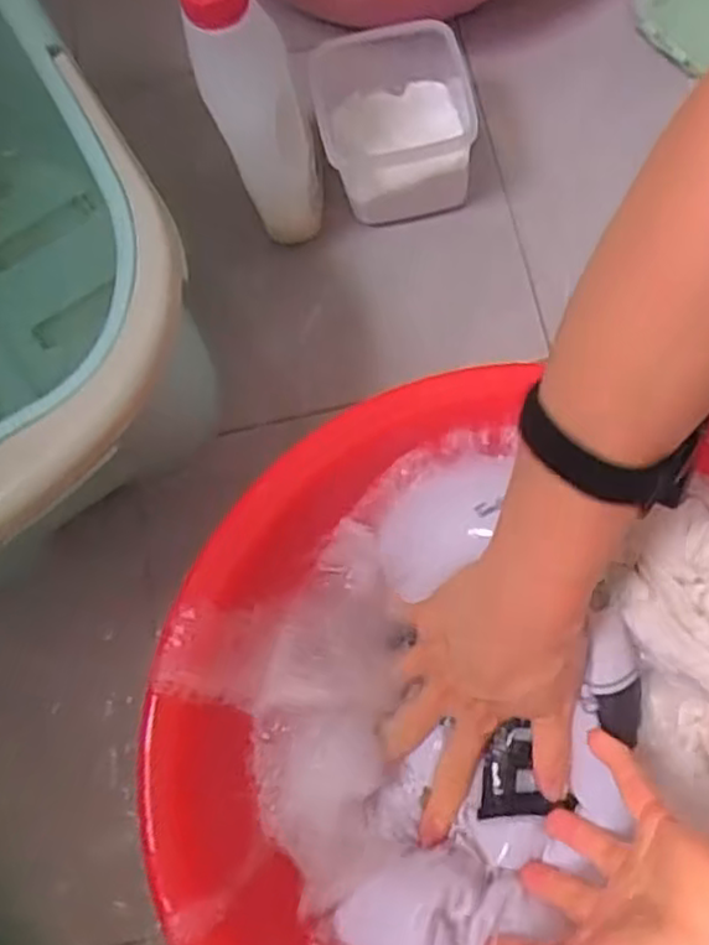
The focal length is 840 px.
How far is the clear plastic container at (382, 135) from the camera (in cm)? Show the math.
Endpoints: (377, 29), (421, 218)
True span ≈ 13.6 cm
Apparent span = sqrt((421 - 377)^2 + (218 - 29)^2) = 194 px
Depth = focal length * true span / apparent span = 840 * 13.6 / 194 = 58.9 cm
